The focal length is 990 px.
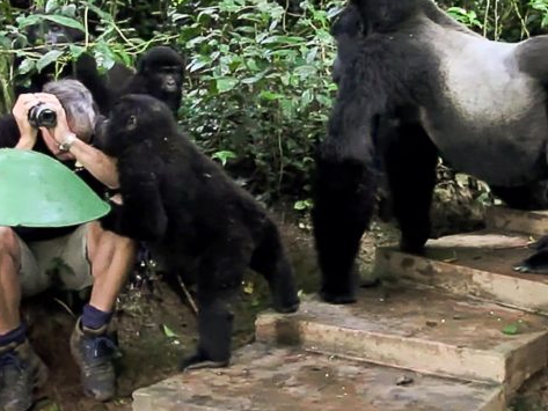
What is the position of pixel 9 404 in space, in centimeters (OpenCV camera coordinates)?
(-120, 90, 450)

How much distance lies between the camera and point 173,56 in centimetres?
538

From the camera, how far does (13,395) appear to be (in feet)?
14.7

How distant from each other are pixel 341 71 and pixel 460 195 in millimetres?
2172

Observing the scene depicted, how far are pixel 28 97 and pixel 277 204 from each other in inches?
80.8

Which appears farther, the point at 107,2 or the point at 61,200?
the point at 107,2

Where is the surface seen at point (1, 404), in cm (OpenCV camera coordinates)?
(-124, 91, 451)

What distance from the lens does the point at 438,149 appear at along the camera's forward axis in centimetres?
471

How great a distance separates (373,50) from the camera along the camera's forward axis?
443cm

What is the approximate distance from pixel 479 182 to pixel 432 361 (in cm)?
274

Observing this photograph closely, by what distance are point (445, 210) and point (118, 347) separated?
243 centimetres

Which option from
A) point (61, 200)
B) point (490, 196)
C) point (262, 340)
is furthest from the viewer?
point (490, 196)

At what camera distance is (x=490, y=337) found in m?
3.96

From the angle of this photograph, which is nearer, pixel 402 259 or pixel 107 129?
pixel 107 129

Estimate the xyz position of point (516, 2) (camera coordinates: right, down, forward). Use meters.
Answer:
(1.72, -1.44, 7.04)

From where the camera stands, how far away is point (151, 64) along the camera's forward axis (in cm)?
536

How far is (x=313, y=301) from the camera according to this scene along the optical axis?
14.9ft

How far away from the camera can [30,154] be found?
3661 millimetres

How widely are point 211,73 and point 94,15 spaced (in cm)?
186

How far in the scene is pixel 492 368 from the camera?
3.76 metres

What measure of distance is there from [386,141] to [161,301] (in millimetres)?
1496

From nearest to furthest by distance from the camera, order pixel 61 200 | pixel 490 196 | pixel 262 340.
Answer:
1. pixel 61 200
2. pixel 262 340
3. pixel 490 196

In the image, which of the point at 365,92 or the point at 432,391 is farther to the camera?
the point at 365,92
